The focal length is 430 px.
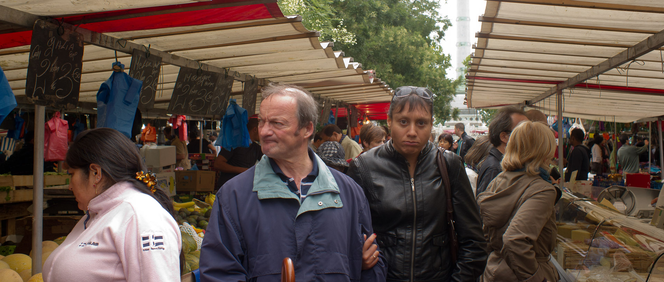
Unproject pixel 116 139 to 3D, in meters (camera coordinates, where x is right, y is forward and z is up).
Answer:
(-1.03, 2.04, 0.00)

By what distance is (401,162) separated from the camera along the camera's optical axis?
2.08m

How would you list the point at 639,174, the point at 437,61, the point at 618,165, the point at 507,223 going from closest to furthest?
the point at 507,223
the point at 639,174
the point at 618,165
the point at 437,61

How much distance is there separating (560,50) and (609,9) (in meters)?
1.48

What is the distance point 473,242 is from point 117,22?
308 cm

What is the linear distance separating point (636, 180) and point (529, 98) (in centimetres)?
256

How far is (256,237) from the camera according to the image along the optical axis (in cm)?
151

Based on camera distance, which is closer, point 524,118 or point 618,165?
point 524,118

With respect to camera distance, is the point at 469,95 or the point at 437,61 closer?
the point at 469,95

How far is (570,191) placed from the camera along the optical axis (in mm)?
5871

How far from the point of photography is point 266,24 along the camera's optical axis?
145 inches

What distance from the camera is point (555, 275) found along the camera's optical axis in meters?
2.54

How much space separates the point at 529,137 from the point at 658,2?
1.48m

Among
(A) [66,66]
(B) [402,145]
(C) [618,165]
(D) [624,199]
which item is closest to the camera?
(B) [402,145]

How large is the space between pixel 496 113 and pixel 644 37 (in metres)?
1.56

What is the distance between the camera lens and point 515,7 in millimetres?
3477

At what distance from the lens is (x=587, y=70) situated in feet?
18.3

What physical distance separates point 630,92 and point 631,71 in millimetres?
1912

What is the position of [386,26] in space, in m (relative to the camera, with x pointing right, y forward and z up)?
(2.73, 21.38, 5.78)

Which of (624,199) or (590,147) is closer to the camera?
(624,199)

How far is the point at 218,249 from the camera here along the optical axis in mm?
1448

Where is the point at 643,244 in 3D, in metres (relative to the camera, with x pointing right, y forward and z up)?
(2.06, 2.82, -0.69)

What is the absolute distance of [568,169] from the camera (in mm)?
8328
